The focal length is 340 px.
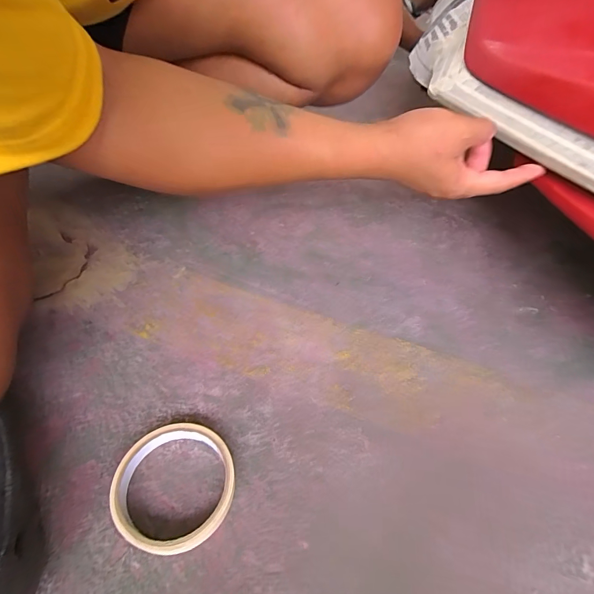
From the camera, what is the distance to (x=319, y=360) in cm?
37.1

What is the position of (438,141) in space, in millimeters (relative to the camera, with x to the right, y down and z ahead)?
(122, -134, 296)

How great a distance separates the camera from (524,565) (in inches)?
10.55

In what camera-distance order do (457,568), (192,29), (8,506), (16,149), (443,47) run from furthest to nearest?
(443,47)
(192,29)
(457,568)
(8,506)
(16,149)

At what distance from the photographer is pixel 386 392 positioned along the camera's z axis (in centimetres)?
35.4

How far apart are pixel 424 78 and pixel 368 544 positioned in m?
0.638

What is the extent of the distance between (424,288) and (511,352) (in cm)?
12.6

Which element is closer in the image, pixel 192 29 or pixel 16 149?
pixel 16 149

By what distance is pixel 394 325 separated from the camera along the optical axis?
1.359 ft

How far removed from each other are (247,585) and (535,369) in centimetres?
35.9

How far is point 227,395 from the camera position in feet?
1.096

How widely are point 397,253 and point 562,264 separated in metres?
0.267

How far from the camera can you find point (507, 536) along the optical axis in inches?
11.01

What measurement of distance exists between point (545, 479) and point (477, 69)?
0.462 m

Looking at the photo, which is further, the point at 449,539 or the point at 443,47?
the point at 443,47

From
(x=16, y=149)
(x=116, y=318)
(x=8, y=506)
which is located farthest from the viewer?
(x=116, y=318)

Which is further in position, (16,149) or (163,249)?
(163,249)

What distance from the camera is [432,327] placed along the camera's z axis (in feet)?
1.366

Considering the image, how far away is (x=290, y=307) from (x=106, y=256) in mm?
252

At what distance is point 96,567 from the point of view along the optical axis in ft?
0.800

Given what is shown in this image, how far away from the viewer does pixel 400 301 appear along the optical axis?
17.50 inches

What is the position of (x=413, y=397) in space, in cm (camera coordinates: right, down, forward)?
(11.9, 10.3, 35.1)

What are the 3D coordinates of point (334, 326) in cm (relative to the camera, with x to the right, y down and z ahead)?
(4.4, 3.5, 40.3)
